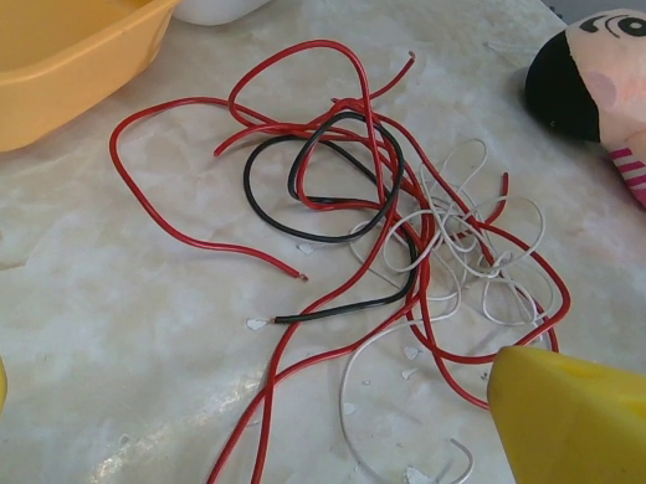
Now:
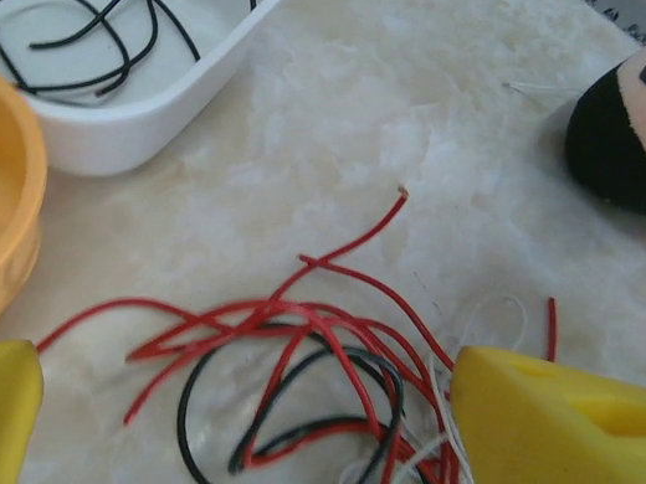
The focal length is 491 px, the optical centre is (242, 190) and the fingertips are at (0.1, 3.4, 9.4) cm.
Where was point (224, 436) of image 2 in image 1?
[274, 193]
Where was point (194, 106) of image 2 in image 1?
out of view
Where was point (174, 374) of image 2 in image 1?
[242, 149]
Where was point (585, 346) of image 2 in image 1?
[526, 207]
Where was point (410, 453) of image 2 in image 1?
[399, 218]
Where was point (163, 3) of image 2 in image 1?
out of view
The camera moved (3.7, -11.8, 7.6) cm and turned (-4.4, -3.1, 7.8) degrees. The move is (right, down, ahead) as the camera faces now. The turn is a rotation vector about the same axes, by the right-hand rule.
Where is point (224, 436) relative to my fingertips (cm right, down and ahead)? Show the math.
Same point in image 1: (274, 193)
Lens distortion: small
Corrected for the turn = (274, 193) rotated by (4.4, 3.1, -7.8) degrees = (298, 149)
Disparity in y = 149 - 436 = -287 px
Pixels from centre = 149 - 190 = -41 px
Depth = (focal length · move down - pixels from centre · move ahead) / disparity = (491 · (-11.8) - (-41) · 7.6) / (-287) = (-5793.8 - (-311.6)) / (-287) = -5482.2 / (-287) = 19.1 cm
Right of the camera = (x - centre x) · depth / focal length = (224 - 242) · 19.1 / 491 = -0.7 cm
Down from the camera = (y - centre y) · depth / focal length = (436 - 190) · 19.1 / 491 = 9.6 cm
Offset = (right, down, depth) - fingertips = (-0.7, 9.6, 19.1) - (0.1, 3.4, 9.4) = (-0.8, 6.2, 9.7) cm
Is that point where the fingertips would close? no
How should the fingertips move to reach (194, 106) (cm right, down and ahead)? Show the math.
Same point in image 1: out of view, so can't triangulate
Estimated depth ≈ 22.8 cm
Right of the camera = (x - centre x) · depth / focal length = (194 - 242) · 22.8 / 491 = -2.2 cm
Down from the camera = (y - centre y) · depth / focal length = (106 - 190) · 22.8 / 491 = -3.9 cm
Offset = (right, down, depth) - fingertips = (-2.2, -3.9, 22.8) - (0.1, 3.4, 9.4) = (-2.3, -7.3, 13.4) cm
Is that point where the fingertips would close? no
